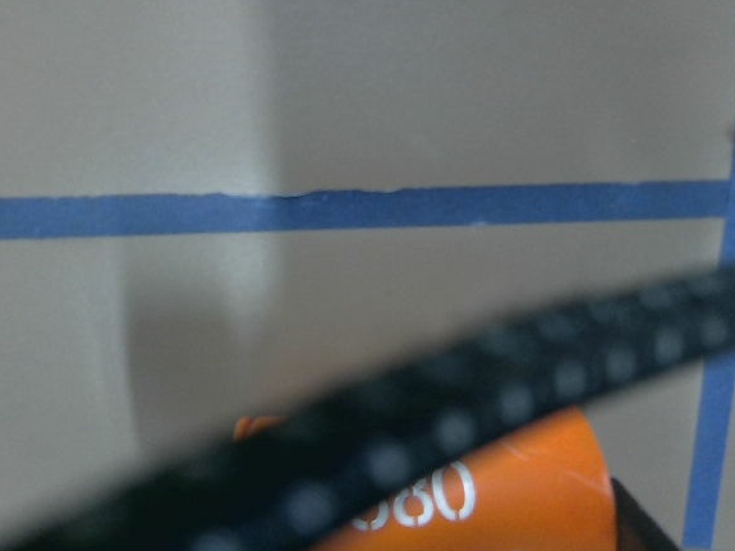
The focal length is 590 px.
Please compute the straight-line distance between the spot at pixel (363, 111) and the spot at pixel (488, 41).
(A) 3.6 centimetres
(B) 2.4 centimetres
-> A
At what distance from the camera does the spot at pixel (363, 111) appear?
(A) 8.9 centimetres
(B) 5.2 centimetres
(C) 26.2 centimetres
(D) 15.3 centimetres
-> D
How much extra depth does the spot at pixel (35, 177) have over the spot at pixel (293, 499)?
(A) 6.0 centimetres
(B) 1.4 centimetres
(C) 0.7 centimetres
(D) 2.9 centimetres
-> D
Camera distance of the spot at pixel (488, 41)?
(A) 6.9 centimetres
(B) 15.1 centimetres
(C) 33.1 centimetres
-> B
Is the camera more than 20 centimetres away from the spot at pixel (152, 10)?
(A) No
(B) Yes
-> A
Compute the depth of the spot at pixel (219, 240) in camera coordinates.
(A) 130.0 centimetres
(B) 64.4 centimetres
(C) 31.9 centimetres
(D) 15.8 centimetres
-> D
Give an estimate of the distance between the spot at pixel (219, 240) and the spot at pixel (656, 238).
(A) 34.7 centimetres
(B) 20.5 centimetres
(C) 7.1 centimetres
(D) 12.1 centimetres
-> D
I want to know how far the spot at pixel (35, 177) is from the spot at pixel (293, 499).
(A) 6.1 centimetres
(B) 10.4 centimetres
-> B
